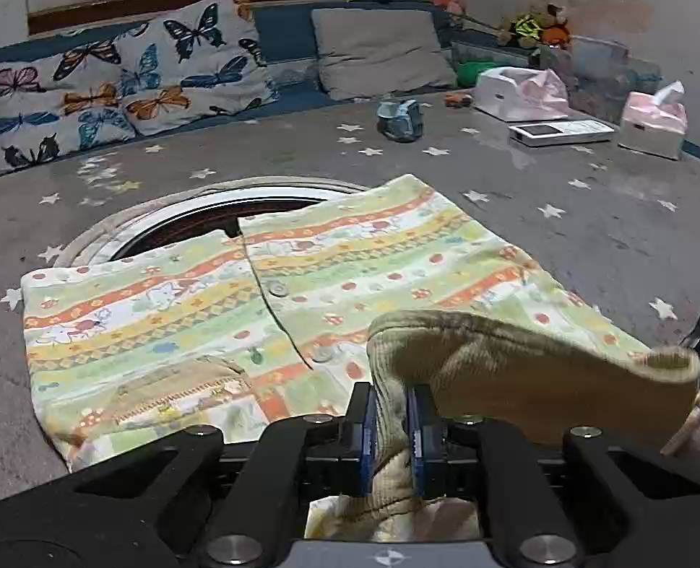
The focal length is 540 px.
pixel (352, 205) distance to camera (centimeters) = 44
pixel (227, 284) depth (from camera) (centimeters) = 35
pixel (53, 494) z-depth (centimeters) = 7
